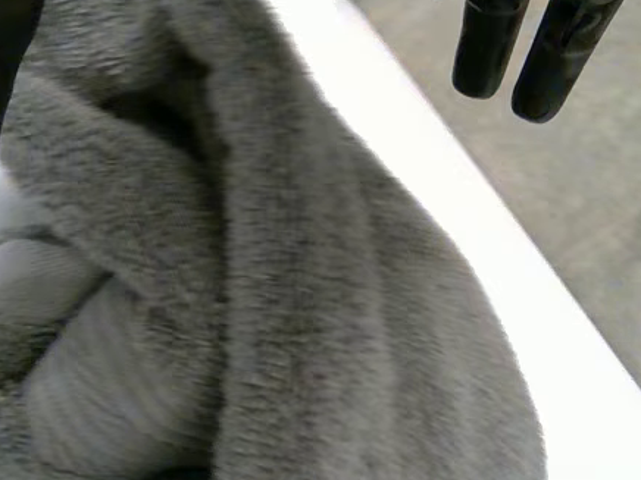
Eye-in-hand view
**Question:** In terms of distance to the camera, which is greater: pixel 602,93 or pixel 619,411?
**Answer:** Pixel 602,93.

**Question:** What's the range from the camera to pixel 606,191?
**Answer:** About 65.4 cm.

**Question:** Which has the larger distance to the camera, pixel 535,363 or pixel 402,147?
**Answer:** Pixel 402,147.

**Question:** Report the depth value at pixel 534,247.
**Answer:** About 69.6 cm.

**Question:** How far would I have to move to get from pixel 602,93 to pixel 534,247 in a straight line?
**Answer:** About 19.2 cm.

